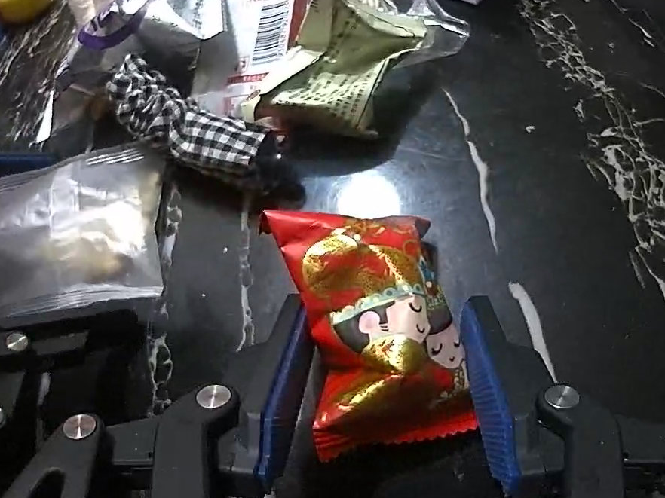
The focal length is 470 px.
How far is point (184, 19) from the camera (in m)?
0.174
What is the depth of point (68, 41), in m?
0.278
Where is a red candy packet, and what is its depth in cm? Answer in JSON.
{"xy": [382, 328], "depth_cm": 10.0}
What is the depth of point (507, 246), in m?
0.145
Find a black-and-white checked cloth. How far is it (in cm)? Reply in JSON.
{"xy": [202, 141], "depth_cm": 15.7}
